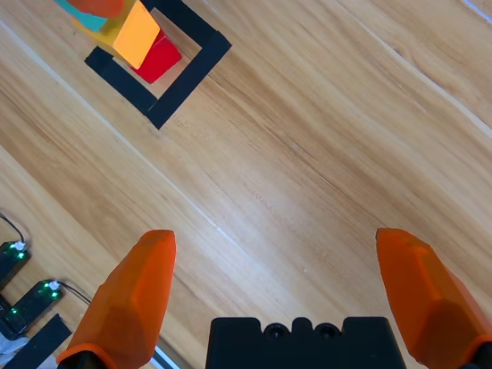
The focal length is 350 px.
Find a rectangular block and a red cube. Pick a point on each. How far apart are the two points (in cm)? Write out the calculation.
Rectangular block: at (129, 35), depth ≈ 25.3 cm
Red cube: at (164, 55), depth ≈ 30.3 cm
Offset in the image plane ≈ 1.5 cm
Depth offset = 30.3 - 25.3 = 5.0 cm
Distance = sqrt(offset in the image plane^2 + depth offset^2) = sqrt(1.5^2 + 5.0^2) = 5.2 cm
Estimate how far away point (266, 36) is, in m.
0.312
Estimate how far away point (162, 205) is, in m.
0.326
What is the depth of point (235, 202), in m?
0.318
